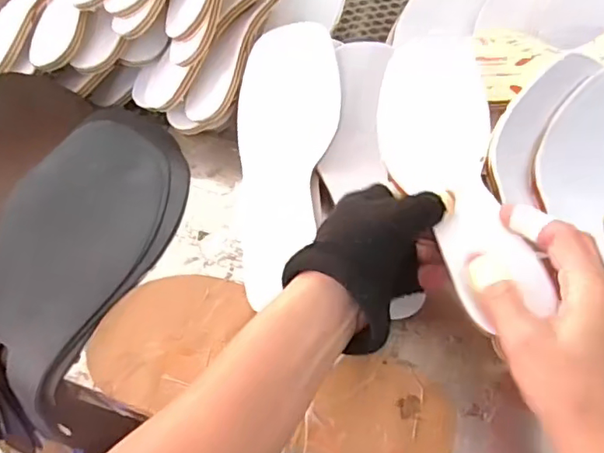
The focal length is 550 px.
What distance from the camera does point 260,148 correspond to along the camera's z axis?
43.8 cm

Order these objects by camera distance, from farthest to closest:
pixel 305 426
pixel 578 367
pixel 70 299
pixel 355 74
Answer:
1. pixel 355 74
2. pixel 70 299
3. pixel 305 426
4. pixel 578 367

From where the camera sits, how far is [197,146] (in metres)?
0.491

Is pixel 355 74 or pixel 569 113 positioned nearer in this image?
pixel 569 113

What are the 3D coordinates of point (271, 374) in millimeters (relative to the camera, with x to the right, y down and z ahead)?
(-16, 76, 285)

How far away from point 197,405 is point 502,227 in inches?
8.27

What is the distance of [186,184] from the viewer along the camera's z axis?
0.467 m

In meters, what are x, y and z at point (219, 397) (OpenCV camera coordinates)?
(-0.041, 0.085, 0.275)

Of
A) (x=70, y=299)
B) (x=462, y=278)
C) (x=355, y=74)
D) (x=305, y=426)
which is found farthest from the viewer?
(x=355, y=74)

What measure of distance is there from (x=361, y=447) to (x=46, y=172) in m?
0.314

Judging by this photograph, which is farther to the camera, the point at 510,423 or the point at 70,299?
the point at 70,299

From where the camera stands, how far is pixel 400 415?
0.364 metres

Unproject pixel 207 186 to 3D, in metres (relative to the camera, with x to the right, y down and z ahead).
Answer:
(-0.082, -0.034, 0.466)

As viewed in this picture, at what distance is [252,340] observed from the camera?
28.6cm

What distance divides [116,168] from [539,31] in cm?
42.7

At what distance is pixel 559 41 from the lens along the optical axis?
0.539m

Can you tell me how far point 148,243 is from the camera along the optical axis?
0.434 m

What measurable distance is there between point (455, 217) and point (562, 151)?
124 millimetres

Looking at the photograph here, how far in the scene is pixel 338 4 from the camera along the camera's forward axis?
0.518m

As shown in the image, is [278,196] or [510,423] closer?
[510,423]

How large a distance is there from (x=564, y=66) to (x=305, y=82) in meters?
0.196

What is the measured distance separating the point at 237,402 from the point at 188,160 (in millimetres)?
259

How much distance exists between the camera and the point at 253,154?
0.438m
